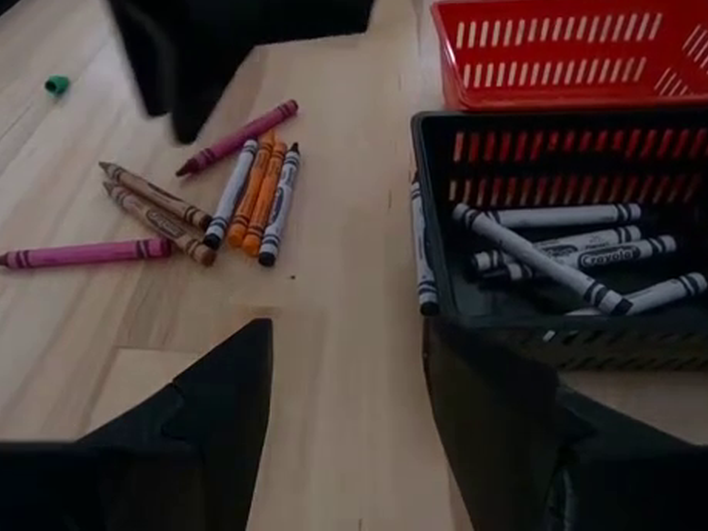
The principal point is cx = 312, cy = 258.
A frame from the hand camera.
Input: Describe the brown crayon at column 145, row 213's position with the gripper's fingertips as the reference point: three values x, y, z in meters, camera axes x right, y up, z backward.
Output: -0.097, 0.042, -0.153
